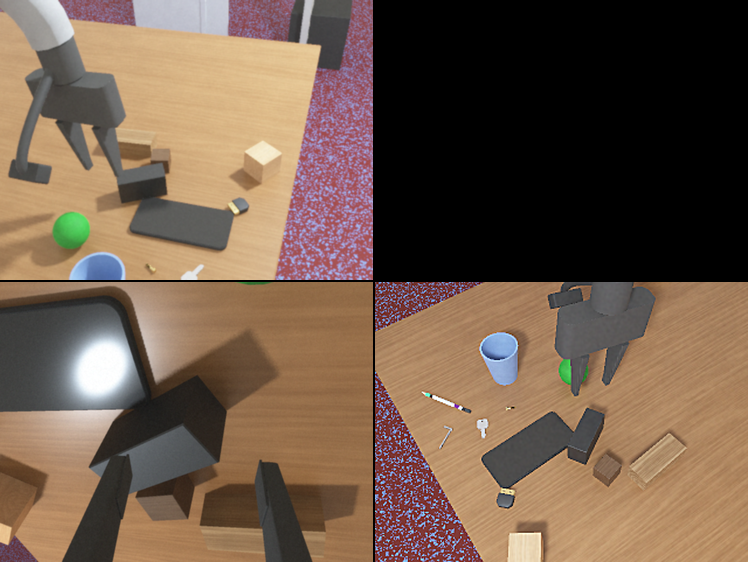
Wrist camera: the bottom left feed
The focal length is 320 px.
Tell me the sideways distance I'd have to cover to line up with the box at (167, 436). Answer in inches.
Close to 0.6 in left.
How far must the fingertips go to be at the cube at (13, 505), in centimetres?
25.6 cm, roughly.
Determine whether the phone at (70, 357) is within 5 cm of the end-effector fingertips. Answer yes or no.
no
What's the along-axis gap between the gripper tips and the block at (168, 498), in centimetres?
5.5 cm.
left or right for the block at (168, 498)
That's left.
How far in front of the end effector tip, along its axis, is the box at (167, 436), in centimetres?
Roughly 3.9 cm.
